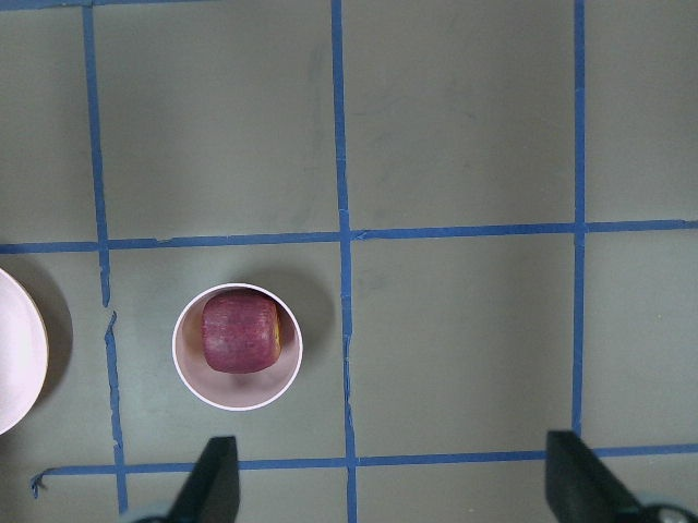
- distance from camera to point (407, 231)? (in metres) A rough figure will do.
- 0.51 metres
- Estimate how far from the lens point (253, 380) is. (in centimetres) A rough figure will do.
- 50 centimetres
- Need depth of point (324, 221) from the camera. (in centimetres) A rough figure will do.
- 51 centimetres
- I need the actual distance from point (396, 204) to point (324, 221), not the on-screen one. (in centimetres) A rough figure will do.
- 7 centimetres
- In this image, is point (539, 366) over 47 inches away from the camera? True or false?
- false
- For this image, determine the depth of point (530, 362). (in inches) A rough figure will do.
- 21 inches
